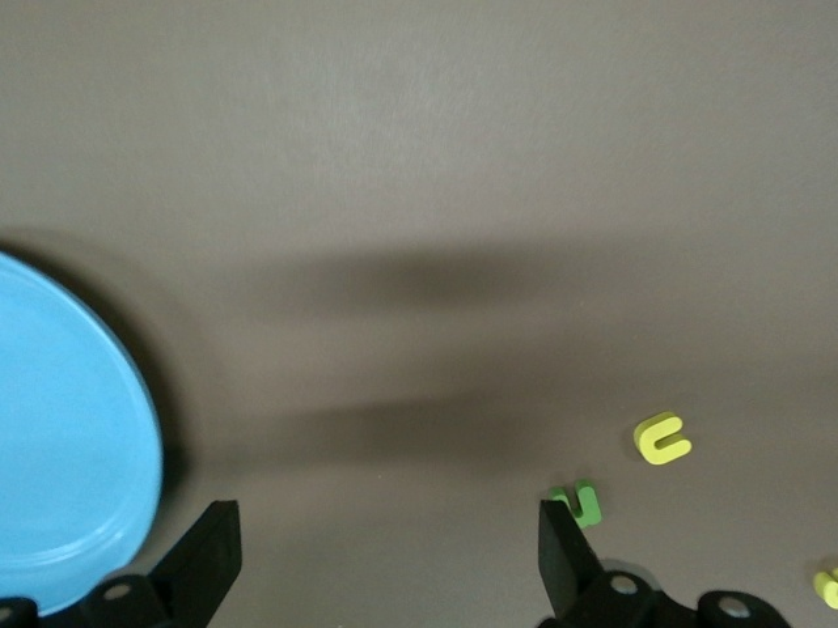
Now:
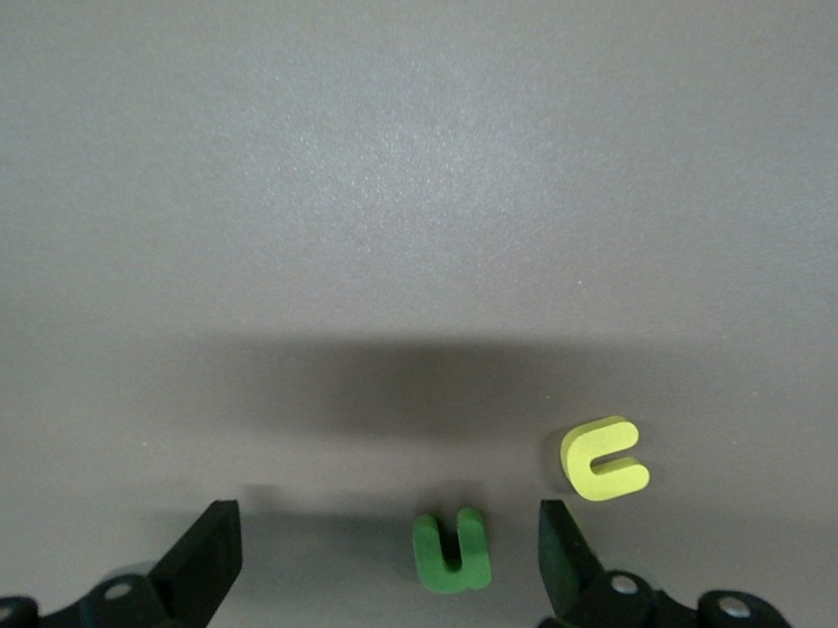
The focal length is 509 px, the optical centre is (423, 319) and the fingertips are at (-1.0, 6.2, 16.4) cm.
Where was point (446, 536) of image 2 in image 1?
[570, 497]
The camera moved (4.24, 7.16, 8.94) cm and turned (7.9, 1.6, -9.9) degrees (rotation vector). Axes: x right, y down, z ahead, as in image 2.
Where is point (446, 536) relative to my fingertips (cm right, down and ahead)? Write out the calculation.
In image 1: (570, 497)
Lens distortion: small
Corrected for the turn = (570, 497) rotated by (-7.9, -1.6, 9.9) degrees = (523, 602)
Disparity in x = 523 - 446 = 77 px
Pixels from centre = 523 - 423 = 100 px
Depth = (focal length * move right - pixels from centre * move ahead) / disparity = (509 * 4.24 - 100 * 8.94) / 77 = (2158.16 - 894) / 77 = 1264.16 / 77 = 16.4 cm
Right of the camera = (x - centre x) * depth / focal length = (446 - 423) * 16.4 / 509 = 0.7 cm
Down from the camera = (y - centre y) * depth / focal length = (536 - 319) * 16.4 / 509 = 7.0 cm
Offset = (right, down, depth) - fingertips = (0.7, 7.0, 16.4) - (-1.0, 6.2, 16.4) = (1.7, 0.8, 0.0) cm
Would the fingertips close on that exact spot? yes
